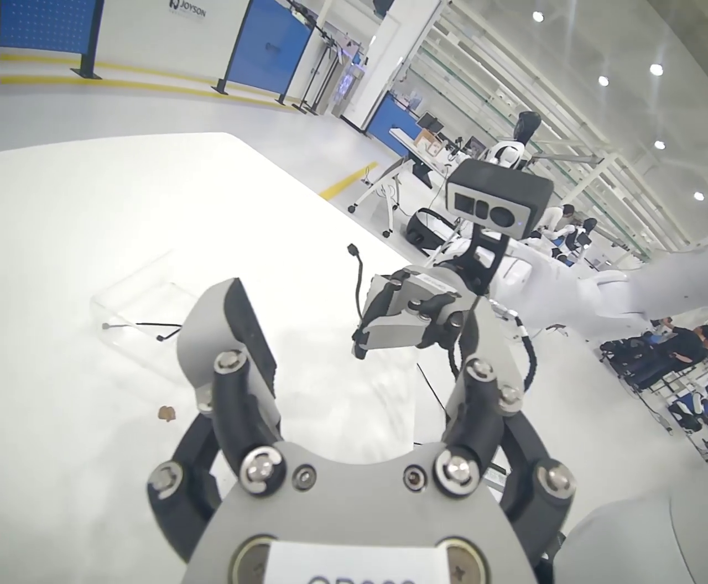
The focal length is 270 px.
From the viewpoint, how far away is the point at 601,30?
313.0cm

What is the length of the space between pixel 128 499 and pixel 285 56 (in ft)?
15.64

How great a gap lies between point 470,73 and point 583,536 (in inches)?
254.72

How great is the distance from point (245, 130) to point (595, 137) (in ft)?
18.73

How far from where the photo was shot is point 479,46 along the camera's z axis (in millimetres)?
4304

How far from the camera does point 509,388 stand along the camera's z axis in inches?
3.22

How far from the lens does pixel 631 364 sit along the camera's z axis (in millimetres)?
3613

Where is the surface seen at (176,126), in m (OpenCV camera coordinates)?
(-1.382, -1.251, 1.900)

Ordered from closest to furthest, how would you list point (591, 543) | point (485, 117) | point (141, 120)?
point (591, 543) < point (141, 120) < point (485, 117)

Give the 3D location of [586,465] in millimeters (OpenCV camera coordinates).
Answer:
(1682, 1293, 1813)

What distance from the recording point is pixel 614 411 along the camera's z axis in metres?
2.71

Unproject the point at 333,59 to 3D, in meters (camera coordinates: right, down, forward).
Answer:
(-0.433, -3.924, 4.272)

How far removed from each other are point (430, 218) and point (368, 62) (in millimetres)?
3824

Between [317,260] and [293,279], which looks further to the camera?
[317,260]

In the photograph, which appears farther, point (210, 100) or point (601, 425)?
point (210, 100)

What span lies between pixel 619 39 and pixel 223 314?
19.419ft

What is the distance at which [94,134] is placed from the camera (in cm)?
136.9

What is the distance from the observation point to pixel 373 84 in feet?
15.07

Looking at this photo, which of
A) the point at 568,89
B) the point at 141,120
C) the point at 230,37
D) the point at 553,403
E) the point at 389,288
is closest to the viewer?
the point at 389,288

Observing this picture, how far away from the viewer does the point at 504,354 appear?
92 mm

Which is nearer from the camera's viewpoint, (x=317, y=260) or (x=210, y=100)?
(x=317, y=260)

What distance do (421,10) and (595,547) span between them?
6.03 m

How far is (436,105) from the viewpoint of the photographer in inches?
201.60
